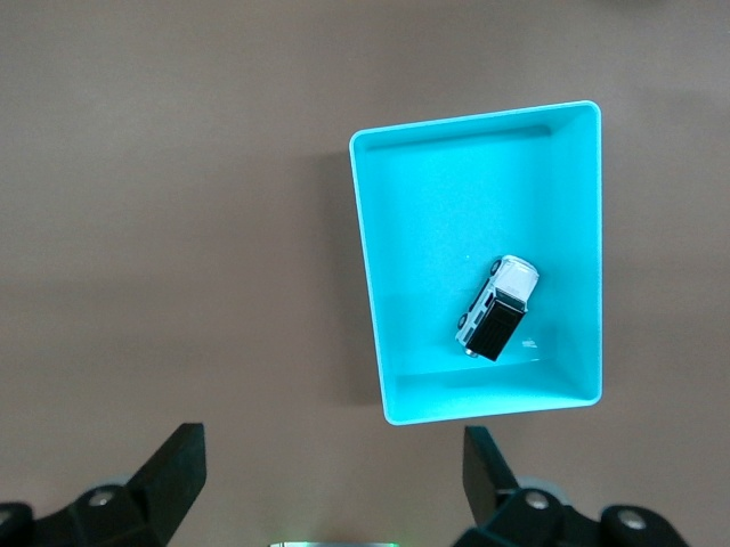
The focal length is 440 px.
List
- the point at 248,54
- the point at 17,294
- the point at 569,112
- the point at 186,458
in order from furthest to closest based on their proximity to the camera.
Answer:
the point at 17,294 > the point at 248,54 > the point at 569,112 > the point at 186,458

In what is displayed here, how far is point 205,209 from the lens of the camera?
54.6cm

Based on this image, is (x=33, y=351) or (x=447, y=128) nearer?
(x=447, y=128)

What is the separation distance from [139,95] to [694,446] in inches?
33.73

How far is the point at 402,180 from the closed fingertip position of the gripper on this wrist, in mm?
413

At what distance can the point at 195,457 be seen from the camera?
144 mm

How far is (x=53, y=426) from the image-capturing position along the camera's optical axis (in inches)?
24.37

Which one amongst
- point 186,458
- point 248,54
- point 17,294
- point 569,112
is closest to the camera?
point 186,458

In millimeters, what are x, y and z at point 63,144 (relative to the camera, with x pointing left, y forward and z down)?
(370, 532, -160)

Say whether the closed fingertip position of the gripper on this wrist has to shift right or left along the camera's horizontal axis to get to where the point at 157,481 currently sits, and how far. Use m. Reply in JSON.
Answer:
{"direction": "left", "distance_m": 0.045}

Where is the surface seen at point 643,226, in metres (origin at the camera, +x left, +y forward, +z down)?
(-0.341, 0.541, -0.061)

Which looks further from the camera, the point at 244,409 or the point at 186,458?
the point at 244,409

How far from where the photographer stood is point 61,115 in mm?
524

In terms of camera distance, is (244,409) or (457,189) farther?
(244,409)

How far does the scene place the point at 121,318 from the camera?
58.1cm

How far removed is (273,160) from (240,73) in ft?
0.342

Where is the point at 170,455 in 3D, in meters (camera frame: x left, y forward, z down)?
(0.057, 0.126, 0.052)

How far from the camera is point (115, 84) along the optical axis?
0.515 meters

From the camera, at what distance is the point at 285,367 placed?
23.33 inches

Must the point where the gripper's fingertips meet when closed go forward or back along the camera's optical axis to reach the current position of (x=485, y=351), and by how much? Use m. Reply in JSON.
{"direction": "forward", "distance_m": 0.361}

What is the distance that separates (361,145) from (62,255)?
0.412 meters

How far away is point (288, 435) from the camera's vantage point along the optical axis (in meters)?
0.616

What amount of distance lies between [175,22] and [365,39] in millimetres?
218

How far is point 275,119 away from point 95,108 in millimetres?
216

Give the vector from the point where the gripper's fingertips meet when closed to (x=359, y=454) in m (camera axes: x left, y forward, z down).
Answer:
(0.000, 0.457, 0.193)

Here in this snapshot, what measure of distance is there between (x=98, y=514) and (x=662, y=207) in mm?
621

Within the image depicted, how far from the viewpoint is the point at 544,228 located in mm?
546
